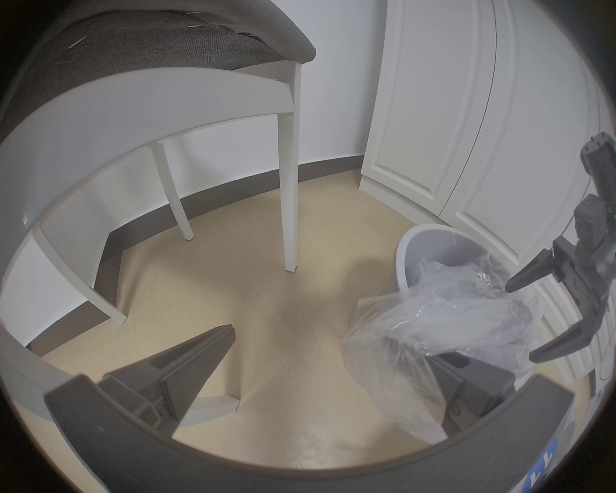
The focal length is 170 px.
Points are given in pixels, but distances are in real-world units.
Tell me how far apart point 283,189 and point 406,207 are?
0.589m

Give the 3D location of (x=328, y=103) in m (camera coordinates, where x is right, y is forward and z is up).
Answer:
(0.095, 0.599, 0.652)

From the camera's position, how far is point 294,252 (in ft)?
1.250

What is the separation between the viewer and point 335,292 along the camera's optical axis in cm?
39.6

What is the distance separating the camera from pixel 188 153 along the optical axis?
16.91 inches

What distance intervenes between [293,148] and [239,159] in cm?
45.2

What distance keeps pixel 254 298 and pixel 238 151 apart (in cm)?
52.1

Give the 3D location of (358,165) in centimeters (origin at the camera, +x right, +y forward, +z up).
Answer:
(33.4, 99.5, 54.0)

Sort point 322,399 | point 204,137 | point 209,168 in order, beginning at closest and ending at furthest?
point 322,399
point 204,137
point 209,168

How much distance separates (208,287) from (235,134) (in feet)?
1.686

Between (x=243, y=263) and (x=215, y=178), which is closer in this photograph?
(x=243, y=263)

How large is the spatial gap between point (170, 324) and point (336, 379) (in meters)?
0.383

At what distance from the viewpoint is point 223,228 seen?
1.747 ft

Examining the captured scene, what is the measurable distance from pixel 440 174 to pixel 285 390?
29.57 inches

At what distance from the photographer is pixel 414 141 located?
0.470m

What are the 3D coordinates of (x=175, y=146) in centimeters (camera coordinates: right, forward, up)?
(-42.2, 38.7, 32.3)

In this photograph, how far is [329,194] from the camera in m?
0.737

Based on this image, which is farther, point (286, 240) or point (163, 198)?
point (163, 198)

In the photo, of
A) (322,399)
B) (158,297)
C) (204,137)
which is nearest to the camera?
(322,399)

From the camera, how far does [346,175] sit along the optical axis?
919 mm

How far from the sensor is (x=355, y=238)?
0.540 meters

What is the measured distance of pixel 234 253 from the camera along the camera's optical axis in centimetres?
46.2

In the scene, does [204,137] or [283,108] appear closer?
[283,108]
